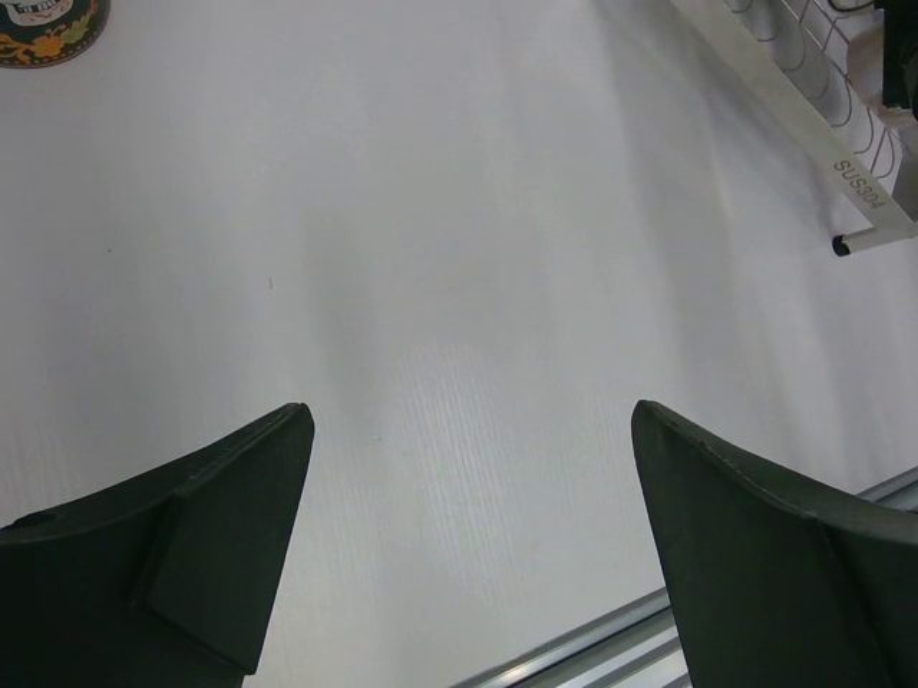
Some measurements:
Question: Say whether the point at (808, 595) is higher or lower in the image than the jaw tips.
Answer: lower

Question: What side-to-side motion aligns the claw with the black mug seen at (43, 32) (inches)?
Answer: left 8.5 in

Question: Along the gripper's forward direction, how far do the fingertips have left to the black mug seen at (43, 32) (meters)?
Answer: 0.216 m

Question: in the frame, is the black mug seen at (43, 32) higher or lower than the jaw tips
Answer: higher

